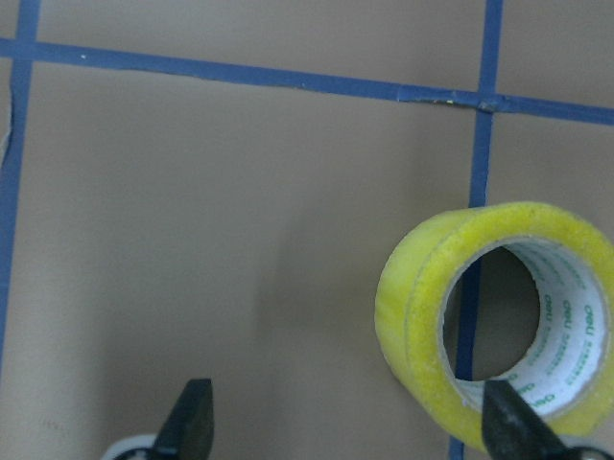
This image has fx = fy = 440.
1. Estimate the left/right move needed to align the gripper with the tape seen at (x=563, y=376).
Right by 110 mm
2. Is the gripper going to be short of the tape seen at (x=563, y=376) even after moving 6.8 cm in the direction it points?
No
